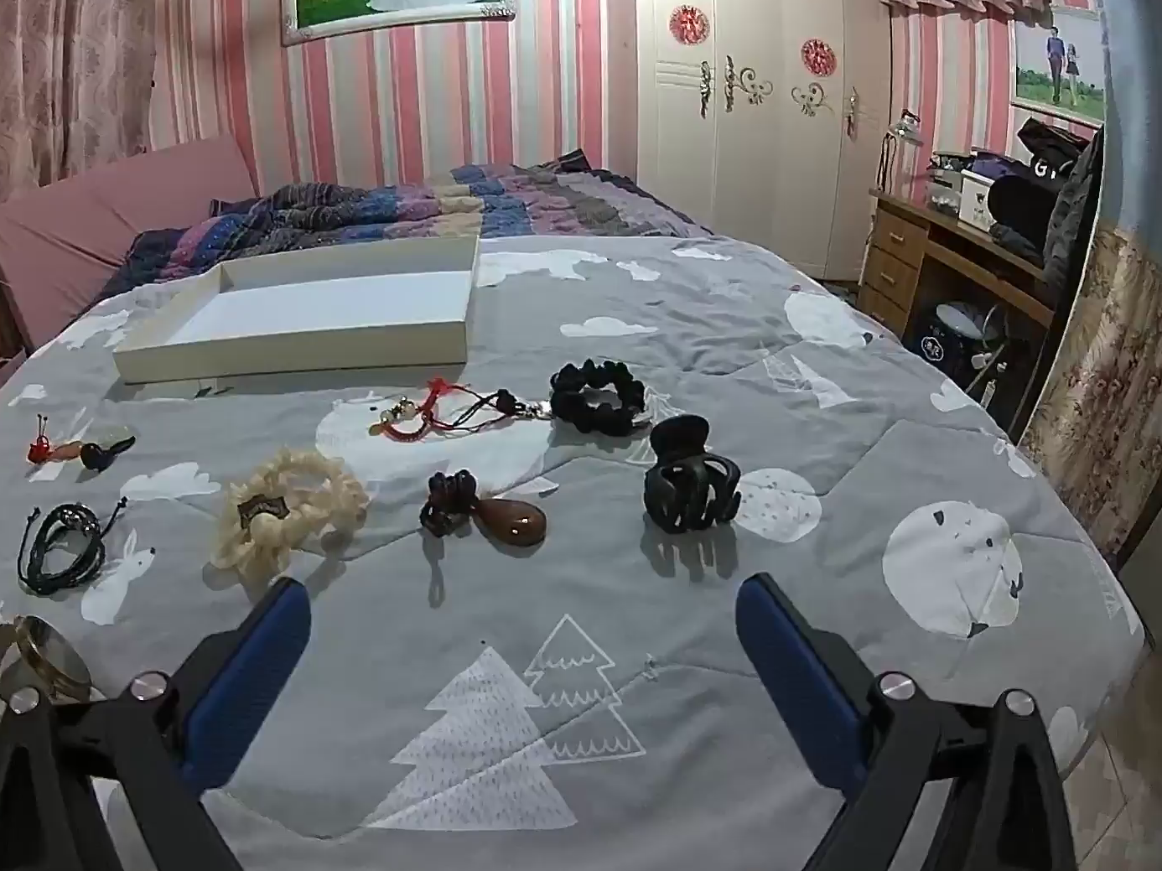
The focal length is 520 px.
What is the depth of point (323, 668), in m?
0.181
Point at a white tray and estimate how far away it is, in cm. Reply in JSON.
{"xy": [386, 301], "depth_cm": 48.9}
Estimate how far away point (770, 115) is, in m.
2.119
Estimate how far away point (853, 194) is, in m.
2.338
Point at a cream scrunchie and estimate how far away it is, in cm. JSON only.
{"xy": [256, 547], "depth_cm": 21.8}
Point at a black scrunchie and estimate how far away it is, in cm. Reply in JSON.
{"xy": [604, 418], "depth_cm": 30.3}
